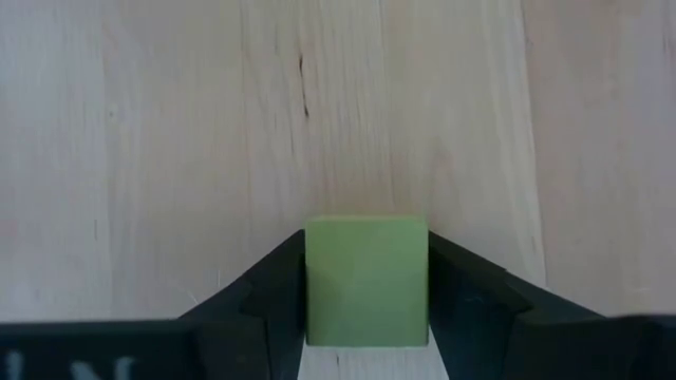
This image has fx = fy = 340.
1. Q: how far are the fingertips from the light green block near column 367, row 279?
1) 0.6 inches 2) 1.2 inches 3) 0.3 inches
2
